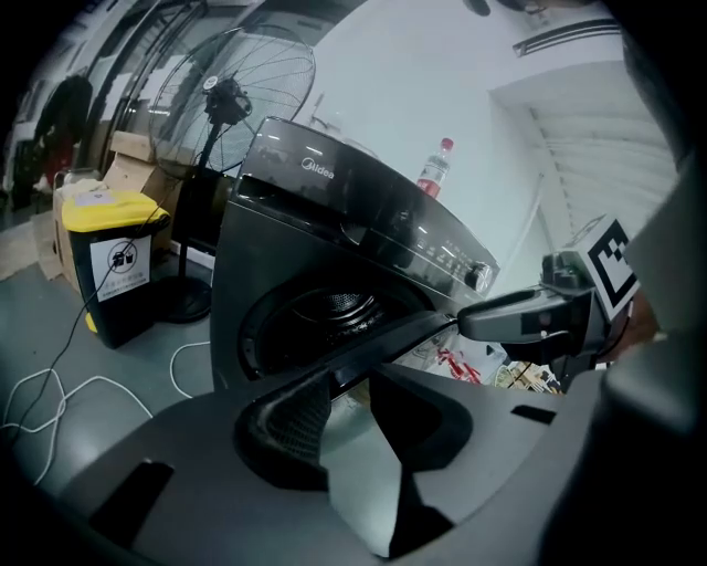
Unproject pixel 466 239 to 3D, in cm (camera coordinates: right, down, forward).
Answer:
(21.8, -8.4, 27.3)

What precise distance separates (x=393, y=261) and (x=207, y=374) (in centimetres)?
92.6

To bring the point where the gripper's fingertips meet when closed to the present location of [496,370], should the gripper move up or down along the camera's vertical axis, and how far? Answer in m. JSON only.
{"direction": "down", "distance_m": 0.634}

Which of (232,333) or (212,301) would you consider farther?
(232,333)

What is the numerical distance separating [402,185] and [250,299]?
29.5 centimetres

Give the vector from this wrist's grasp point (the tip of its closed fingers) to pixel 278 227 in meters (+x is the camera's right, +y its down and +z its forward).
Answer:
(-0.107, -0.131, 0.102)

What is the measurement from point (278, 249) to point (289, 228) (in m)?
0.034

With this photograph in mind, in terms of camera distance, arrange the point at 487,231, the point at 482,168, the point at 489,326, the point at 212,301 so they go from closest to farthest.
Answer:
1. the point at 489,326
2. the point at 212,301
3. the point at 482,168
4. the point at 487,231

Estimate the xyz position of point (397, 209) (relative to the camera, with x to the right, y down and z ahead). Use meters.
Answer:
(0.067, -0.109, 0.227)

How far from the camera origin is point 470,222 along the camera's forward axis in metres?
1.060

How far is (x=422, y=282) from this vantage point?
29.2 cm

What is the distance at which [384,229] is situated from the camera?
237 mm

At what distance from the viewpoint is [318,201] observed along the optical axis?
207 mm

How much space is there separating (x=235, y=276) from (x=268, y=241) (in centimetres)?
8.2

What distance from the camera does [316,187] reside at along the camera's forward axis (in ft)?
0.655

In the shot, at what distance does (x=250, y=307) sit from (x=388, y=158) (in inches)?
39.65

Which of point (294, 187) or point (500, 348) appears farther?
point (500, 348)

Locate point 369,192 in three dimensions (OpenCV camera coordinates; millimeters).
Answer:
(25, -125, 212)

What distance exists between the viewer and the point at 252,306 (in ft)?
0.852

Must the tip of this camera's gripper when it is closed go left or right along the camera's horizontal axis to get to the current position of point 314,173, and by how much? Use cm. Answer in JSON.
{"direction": "left", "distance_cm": 5.6}

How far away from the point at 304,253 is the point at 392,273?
144 mm

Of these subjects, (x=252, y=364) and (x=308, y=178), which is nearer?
(x=308, y=178)

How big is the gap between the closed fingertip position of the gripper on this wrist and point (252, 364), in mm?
353

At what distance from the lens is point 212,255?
3.680 feet

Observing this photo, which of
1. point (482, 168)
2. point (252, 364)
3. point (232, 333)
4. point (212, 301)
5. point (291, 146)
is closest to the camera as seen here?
point (291, 146)

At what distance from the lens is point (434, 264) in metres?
0.280

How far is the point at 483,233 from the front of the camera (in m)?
1.123
